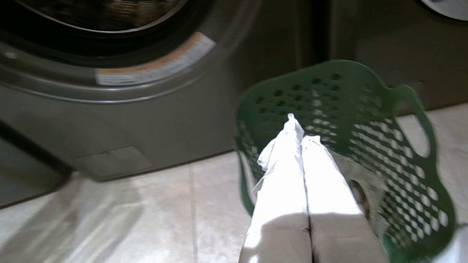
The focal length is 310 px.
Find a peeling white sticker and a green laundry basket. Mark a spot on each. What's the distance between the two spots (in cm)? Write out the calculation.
Peeling white sticker: pixel (161, 68), depth ≈ 62.3 cm
Green laundry basket: pixel (341, 103), depth ≈ 68.3 cm
Gap in the image plane ≈ 38.2 cm
Depth gap = 68.3 − 62.3 = 6.0 cm
Distance = √(gap in the image plane² + depth gap²) = √(38.2² + 6.0²) = 38.7 cm
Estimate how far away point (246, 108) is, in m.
0.595
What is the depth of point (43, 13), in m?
0.586
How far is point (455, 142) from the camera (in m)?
0.815
